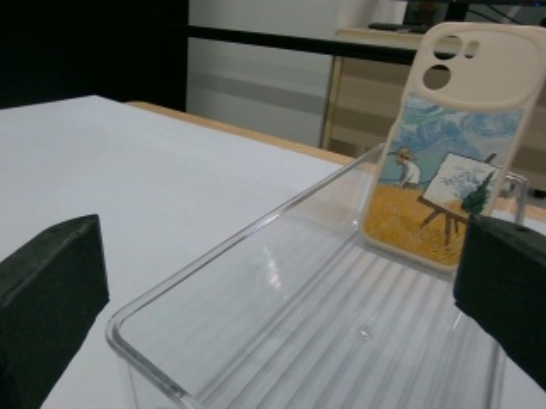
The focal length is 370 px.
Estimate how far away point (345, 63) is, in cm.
142.3
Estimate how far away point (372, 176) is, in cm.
28.4
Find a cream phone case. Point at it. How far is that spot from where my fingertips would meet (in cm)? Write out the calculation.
Where the fingertips would meet: at (275, 225), depth ≈ 11.2 cm
Cream phone case: at (459, 138), depth ≈ 25.2 cm
Forward = object depth - fingertip depth = 25.2 - 11.2 = 14.0 cm
Right of the fingertips ≈ 13.7 cm
Down from the fingertips ≈ -5.1 cm
Total distance = sqrt(forward^2 + right^2 + down^2) = sqrt(14.0^2 + 13.7^2 + (-5.1)^2) = 20.2 cm
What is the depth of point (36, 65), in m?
1.29
